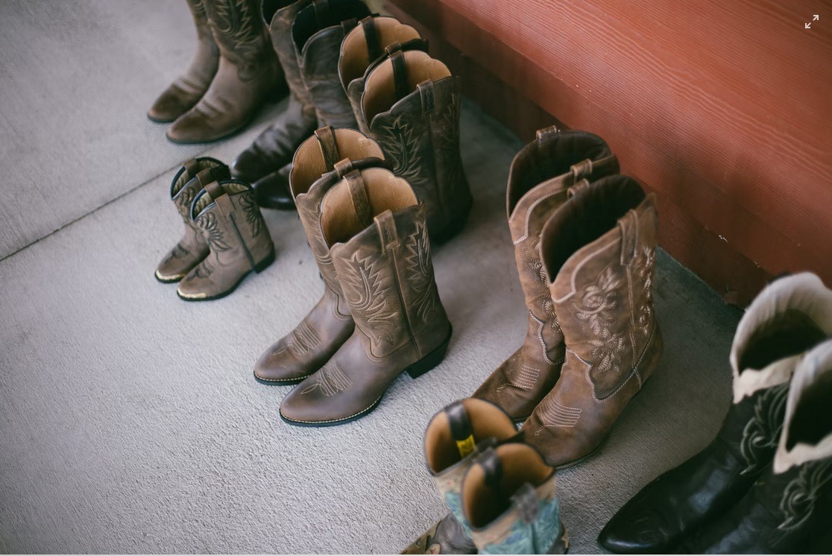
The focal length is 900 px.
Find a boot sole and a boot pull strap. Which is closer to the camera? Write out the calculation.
Boot sole: pixel (411, 371), depth ~ 115.2 cm
Boot pull strap: pixel (359, 198), depth ~ 103.2 cm
Comparison: 103.2 < 115.2
Closer: boot pull strap
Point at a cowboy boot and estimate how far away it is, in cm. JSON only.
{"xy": [525, 225], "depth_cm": 95.1}
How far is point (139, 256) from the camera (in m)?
1.39
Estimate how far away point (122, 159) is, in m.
1.54
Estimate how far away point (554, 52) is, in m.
1.09
